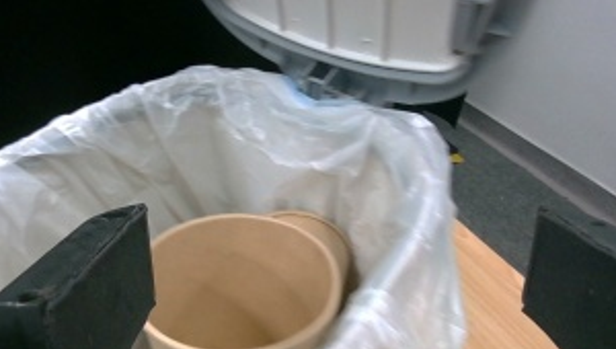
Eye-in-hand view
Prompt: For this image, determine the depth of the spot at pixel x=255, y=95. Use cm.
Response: Approximately 26.6 cm

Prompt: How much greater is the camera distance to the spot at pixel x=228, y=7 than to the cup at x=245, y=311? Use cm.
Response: Approximately 6.2 cm

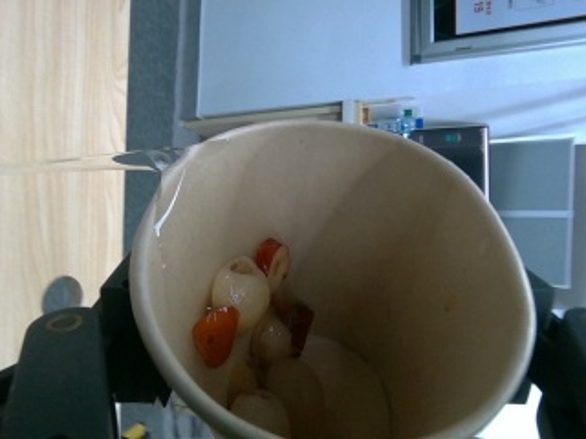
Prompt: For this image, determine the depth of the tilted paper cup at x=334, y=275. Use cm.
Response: Approximately 14.7 cm

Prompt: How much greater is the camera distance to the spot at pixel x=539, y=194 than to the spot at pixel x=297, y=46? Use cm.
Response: Approximately 39.0 cm

